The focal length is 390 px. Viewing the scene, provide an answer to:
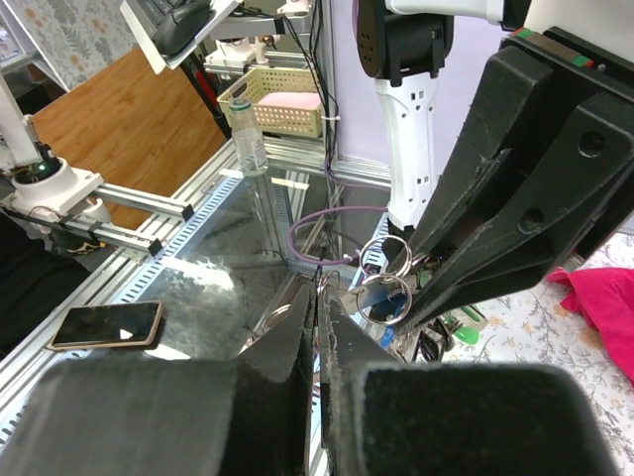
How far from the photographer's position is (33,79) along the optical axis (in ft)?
6.313

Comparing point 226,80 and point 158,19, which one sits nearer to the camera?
point 158,19

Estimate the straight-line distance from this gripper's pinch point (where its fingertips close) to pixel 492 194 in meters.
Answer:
0.084

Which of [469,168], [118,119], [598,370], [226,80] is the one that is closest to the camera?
[469,168]

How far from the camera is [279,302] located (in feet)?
2.131

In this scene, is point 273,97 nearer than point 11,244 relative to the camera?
No

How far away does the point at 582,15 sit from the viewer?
128mm

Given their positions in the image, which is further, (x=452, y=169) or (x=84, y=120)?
(x=84, y=120)

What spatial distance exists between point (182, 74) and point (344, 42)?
1847 mm

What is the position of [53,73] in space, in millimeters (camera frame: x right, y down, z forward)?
(-1275, -806, 1833)

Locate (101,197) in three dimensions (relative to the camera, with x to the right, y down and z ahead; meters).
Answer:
(-0.492, -0.100, 0.865)

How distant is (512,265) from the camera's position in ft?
0.567

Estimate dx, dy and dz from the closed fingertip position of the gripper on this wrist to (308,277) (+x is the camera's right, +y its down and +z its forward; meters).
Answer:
(-0.020, 0.043, 0.537)

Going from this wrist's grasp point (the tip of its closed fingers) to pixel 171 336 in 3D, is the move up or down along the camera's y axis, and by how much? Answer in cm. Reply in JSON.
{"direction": "down", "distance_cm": 13.1}

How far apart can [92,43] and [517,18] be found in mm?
2275

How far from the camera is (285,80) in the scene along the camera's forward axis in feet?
3.741

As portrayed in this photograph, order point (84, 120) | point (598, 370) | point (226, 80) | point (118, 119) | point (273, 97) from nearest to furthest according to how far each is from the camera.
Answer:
1. point (598, 370)
2. point (273, 97)
3. point (226, 80)
4. point (84, 120)
5. point (118, 119)

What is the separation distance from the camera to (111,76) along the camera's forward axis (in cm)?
186.2

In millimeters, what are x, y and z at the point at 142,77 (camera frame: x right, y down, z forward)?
(-932, -860, 2008)

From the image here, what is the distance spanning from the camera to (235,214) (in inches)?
32.05

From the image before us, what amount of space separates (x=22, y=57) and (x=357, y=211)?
1941 millimetres

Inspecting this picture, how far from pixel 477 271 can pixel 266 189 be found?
735mm

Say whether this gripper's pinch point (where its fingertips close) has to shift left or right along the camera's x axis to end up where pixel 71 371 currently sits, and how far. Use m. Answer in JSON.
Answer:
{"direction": "left", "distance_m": 0.021}

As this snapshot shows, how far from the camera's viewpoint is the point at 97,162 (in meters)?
1.841

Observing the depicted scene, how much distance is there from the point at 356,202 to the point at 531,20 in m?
0.687

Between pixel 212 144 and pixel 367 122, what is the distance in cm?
192.4

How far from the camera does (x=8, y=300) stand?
0.775 m
